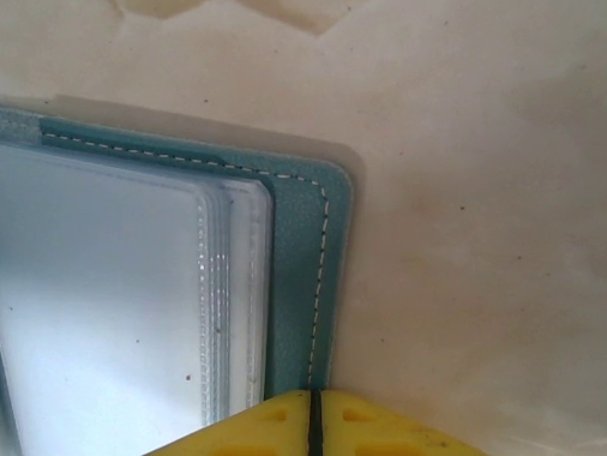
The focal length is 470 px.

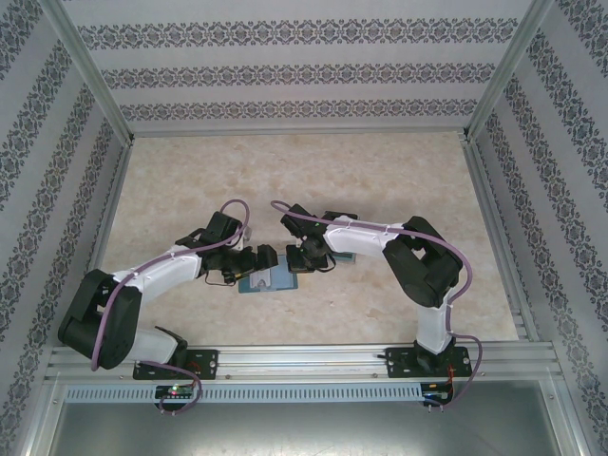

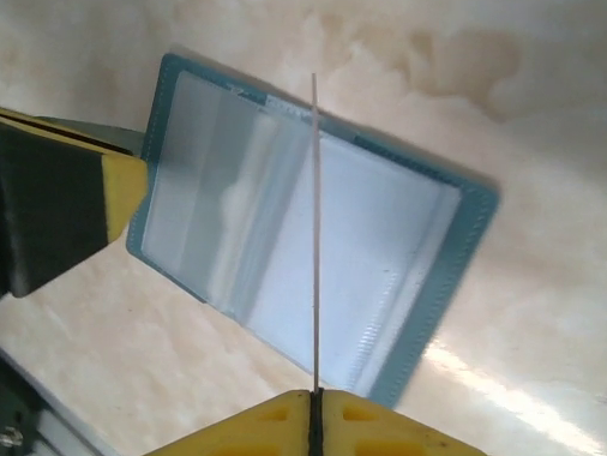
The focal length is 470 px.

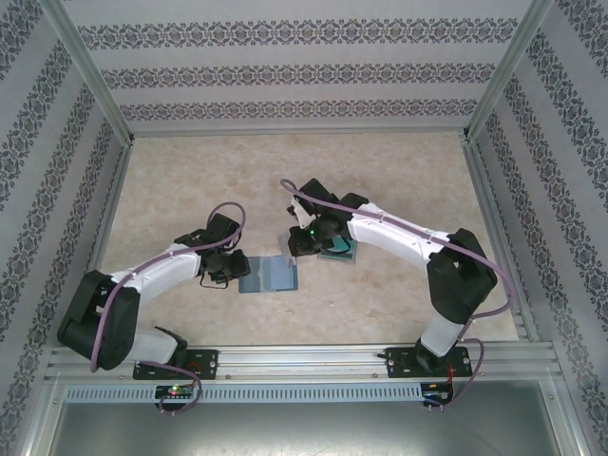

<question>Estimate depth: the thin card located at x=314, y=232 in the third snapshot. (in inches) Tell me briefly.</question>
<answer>Maybe 7.5 inches.</answer>
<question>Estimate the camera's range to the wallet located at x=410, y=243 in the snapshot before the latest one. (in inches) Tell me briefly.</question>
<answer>It's about 6.8 inches away.</answer>
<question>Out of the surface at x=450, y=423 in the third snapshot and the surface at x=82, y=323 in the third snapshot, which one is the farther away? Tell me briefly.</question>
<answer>My answer is the surface at x=82, y=323 in the third snapshot.</answer>
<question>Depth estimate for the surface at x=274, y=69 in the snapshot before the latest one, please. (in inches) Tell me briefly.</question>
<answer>About 7.7 inches.</answer>
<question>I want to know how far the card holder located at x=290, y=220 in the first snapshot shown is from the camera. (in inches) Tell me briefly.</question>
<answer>Depth: 3.1 inches.</answer>
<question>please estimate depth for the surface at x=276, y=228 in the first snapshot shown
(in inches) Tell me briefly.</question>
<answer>Looks like 3.1 inches.</answer>
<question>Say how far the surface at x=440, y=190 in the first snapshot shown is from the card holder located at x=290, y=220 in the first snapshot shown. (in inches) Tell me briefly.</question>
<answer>About 1.0 inches apart.</answer>
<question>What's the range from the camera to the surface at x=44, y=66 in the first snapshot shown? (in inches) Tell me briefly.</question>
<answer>I'd say 3.4 inches.</answer>
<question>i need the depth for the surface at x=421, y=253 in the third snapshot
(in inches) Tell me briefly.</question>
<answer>Maybe 6.8 inches.</answer>
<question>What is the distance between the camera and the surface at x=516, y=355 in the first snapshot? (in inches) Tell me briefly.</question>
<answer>The depth is 3.0 inches.</answer>
